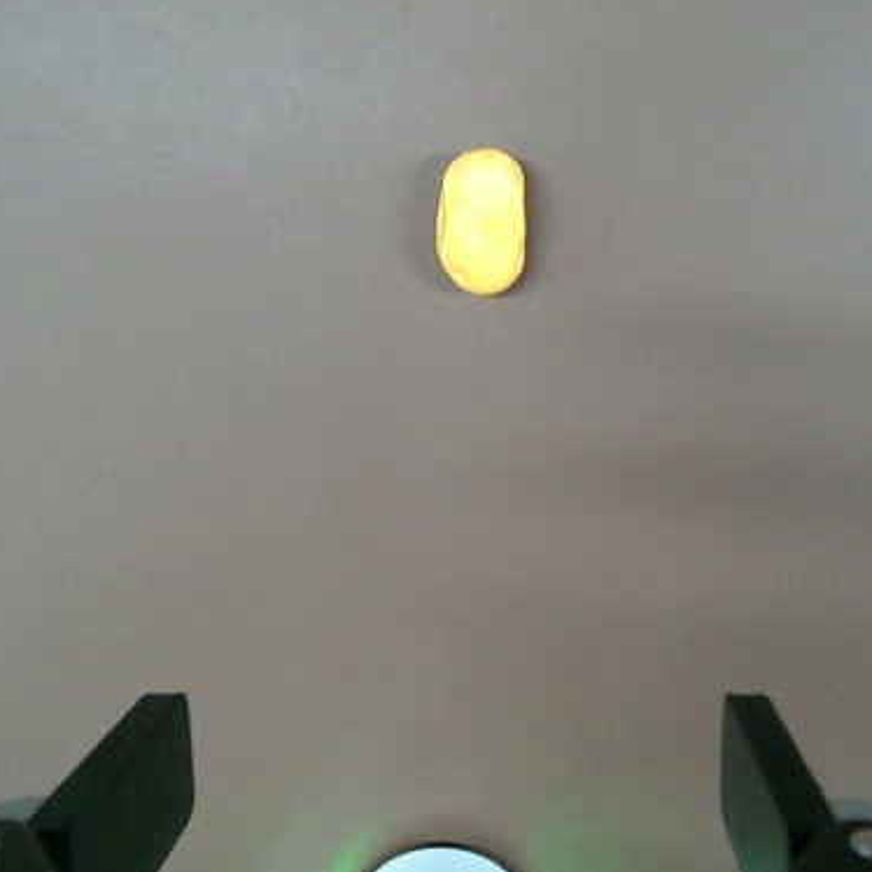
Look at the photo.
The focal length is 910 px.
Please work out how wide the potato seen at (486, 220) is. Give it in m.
About 0.060 metres.
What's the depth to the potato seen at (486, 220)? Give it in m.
About 0.562 metres.
